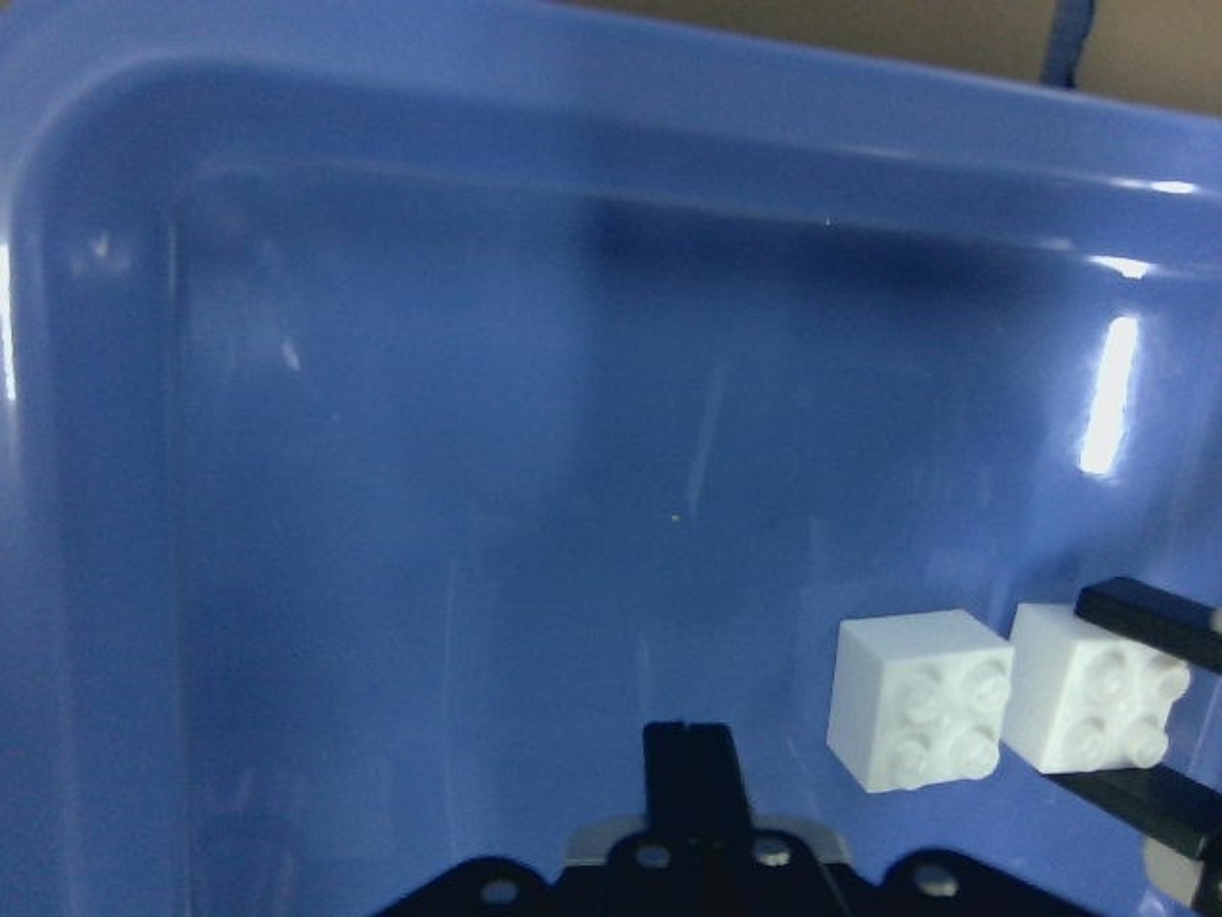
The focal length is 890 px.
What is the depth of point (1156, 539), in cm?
21.9
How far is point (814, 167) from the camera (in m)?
0.147
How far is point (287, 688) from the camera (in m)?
0.171
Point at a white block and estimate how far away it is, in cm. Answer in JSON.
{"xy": [923, 679], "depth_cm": 18.6}
